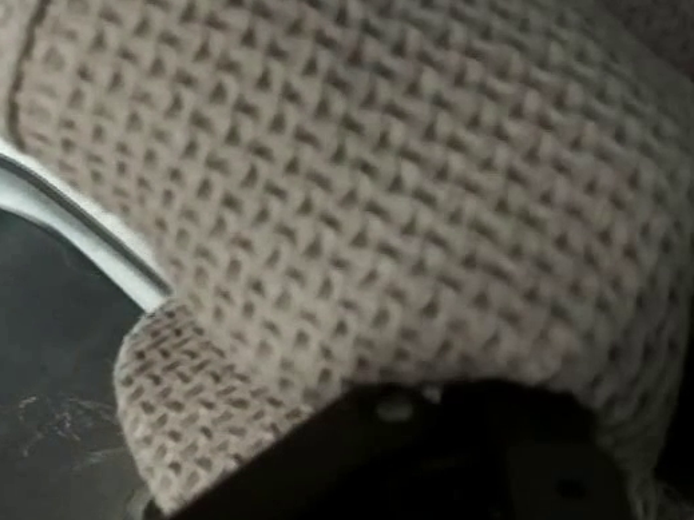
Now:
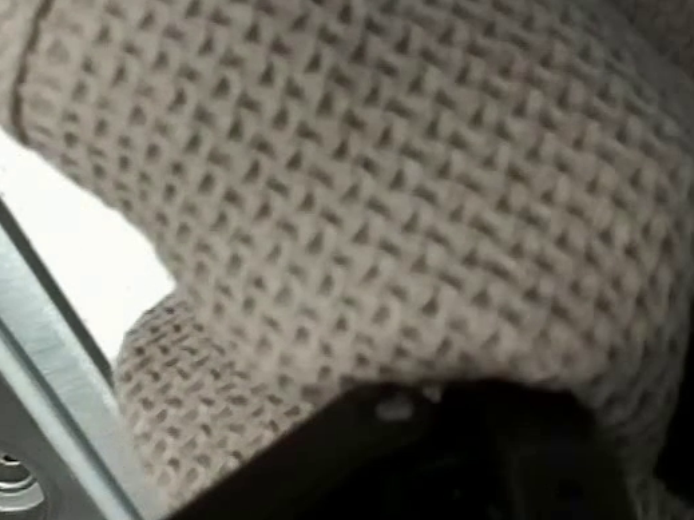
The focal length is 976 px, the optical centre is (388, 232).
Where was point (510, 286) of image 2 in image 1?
moved
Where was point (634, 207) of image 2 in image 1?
moved
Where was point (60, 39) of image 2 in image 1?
moved
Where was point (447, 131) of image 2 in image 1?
moved
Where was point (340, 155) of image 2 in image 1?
moved
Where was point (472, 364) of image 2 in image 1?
moved
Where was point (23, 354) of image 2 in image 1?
hidden
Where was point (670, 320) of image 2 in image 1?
moved
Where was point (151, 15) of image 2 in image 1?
moved
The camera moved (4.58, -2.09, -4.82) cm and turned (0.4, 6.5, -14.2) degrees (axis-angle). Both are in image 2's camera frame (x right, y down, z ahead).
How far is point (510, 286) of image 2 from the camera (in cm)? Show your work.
In image 1: it moved, so can't triangulate
Estimated depth ≈ 12.1 cm
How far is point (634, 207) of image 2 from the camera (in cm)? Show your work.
In image 1: it moved, so can't triangulate
Estimated depth ≈ 12.3 cm
